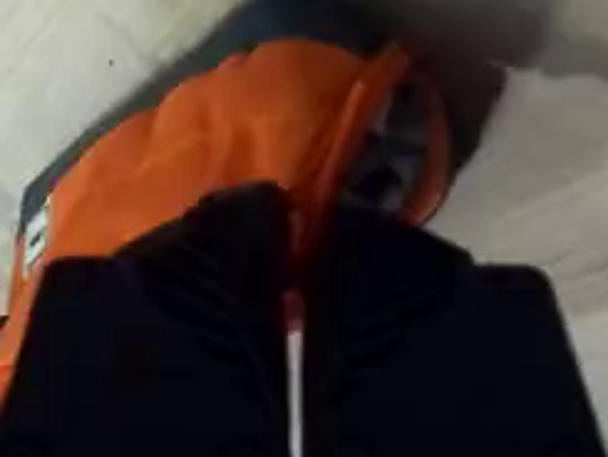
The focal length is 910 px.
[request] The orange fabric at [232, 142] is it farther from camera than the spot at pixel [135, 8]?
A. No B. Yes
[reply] A
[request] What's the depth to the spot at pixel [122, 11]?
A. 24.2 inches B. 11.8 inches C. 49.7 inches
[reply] B
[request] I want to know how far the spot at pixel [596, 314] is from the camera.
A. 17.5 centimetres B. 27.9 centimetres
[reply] B
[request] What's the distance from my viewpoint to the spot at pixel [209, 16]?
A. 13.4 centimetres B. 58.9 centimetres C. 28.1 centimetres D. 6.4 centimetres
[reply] C
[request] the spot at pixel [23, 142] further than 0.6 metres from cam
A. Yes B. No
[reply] B
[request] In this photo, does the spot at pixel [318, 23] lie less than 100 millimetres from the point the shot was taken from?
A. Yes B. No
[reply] B
